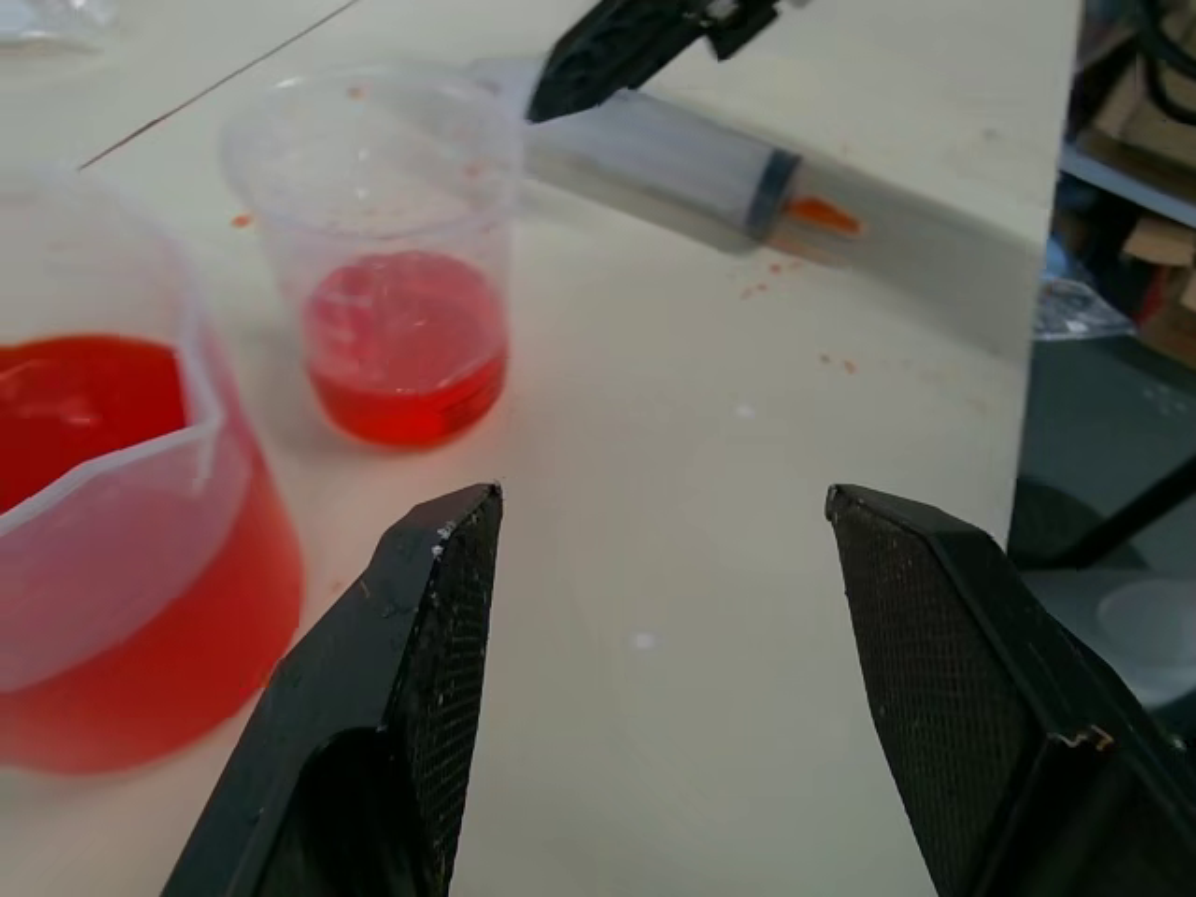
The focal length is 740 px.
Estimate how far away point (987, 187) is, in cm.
37.0
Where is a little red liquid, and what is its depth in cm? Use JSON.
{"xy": [387, 326], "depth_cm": 20.7}
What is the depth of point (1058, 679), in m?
0.06
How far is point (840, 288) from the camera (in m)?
0.31
